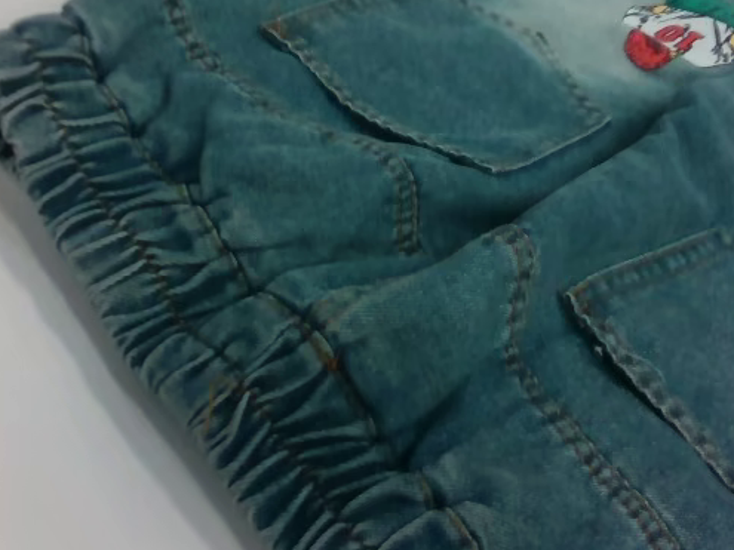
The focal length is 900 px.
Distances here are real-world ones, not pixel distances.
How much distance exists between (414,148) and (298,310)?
96 mm

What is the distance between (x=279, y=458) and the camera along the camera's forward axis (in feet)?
0.793

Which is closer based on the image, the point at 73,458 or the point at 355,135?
the point at 73,458

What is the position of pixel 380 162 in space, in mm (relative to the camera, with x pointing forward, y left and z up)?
(319, -5, 40)

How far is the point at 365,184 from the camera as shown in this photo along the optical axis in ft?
1.025

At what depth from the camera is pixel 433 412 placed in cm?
26.6

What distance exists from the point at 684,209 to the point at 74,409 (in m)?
0.254

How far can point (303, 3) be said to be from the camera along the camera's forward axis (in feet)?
1.248

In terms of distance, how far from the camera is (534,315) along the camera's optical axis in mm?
309

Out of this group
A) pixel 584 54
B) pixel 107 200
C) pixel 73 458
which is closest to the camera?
pixel 73 458

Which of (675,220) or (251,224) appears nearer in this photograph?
(251,224)

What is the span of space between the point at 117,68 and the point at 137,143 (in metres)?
0.032

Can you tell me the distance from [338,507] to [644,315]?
150 mm

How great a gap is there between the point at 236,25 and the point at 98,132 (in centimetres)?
9.2

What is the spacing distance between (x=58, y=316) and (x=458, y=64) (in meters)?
0.215

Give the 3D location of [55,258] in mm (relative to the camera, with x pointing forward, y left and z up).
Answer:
(272, 95, 5)

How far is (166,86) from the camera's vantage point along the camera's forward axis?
0.315 meters

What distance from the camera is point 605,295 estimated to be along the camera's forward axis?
33.0 cm

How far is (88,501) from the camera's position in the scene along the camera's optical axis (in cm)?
23.3

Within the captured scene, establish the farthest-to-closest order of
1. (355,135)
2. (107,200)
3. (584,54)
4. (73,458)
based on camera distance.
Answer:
(584,54)
(355,135)
(107,200)
(73,458)

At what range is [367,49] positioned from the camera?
0.378 meters

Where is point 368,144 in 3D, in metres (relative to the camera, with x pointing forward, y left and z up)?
(0.326, -0.001, 0.047)

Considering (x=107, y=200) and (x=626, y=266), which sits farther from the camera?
(x=626, y=266)
